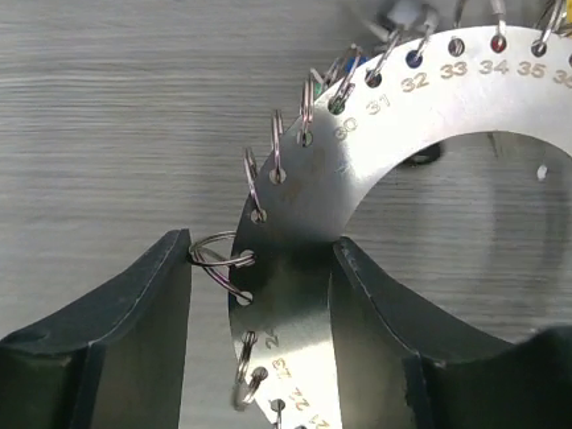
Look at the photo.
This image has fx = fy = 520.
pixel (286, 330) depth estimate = 0.14 meters
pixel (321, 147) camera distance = 0.13 meters
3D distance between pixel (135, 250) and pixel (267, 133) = 0.08 meters
